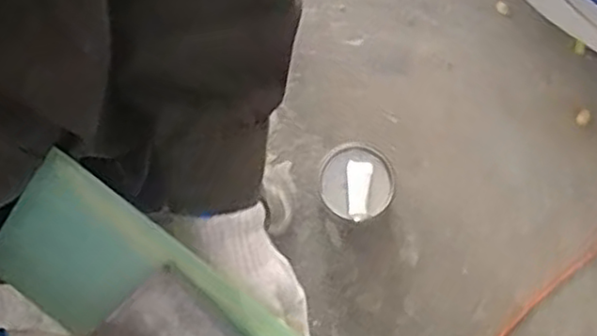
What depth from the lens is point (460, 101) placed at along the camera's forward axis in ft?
4.841

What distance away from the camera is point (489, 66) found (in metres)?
1.489

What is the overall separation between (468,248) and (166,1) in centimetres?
114.2

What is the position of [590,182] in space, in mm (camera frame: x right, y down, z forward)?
(618, 30, 1438)

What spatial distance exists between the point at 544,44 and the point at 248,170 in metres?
1.233

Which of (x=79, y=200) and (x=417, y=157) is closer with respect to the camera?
(x=79, y=200)

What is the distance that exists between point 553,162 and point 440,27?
0.380 m

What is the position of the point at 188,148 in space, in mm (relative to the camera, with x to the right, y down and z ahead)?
(-68, -12, 430)

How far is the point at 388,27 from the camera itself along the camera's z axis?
1.513 metres

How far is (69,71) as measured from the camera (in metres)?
0.337

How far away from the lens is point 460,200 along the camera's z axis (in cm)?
144.3

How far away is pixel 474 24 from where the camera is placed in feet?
4.948

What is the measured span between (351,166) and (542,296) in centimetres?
49.7

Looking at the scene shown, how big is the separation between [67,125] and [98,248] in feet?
0.336

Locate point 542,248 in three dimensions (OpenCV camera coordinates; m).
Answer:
(0.508, 0.168, 1.418)

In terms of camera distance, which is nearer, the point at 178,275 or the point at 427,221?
the point at 178,275

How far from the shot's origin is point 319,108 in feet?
4.861

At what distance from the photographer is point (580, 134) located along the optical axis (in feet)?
4.786

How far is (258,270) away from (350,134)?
1060 millimetres

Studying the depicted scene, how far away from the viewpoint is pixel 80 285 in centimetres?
45.1

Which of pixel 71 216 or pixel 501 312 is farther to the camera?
pixel 501 312
